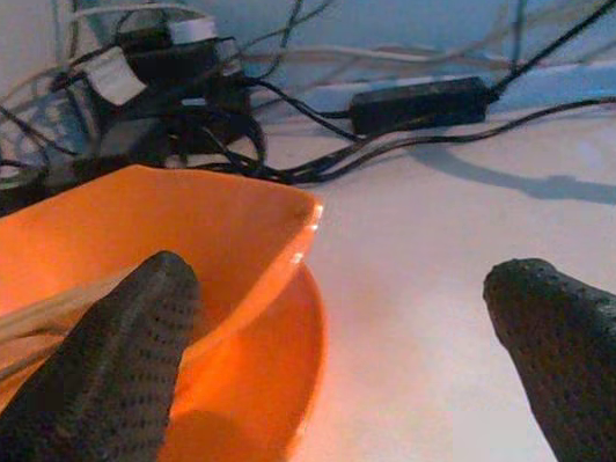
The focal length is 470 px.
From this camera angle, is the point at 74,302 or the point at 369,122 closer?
the point at 74,302

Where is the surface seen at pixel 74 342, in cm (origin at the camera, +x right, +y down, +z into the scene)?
(-3.5, 1.7, 6.9)

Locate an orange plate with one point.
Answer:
[281, 418]

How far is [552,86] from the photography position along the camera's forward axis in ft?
1.444

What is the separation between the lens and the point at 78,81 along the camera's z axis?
48.0 cm

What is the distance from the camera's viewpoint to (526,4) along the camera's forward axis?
414 mm

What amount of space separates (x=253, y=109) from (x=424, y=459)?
1.498ft

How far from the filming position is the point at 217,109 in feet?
1.385

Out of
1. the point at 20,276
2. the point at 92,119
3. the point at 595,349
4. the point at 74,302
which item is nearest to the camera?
the point at 595,349

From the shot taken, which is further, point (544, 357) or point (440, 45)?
point (440, 45)

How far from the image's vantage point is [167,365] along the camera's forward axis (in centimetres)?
8.2

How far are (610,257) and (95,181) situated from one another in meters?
0.289

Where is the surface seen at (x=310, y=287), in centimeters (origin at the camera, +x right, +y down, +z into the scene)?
(0.1, 2.6, 21.1)

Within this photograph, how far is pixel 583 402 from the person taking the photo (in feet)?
0.227

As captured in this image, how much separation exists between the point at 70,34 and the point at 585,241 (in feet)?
1.882

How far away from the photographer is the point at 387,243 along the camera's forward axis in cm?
28.4

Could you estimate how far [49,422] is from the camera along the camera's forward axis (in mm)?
56

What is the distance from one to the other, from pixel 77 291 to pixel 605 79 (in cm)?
46.5
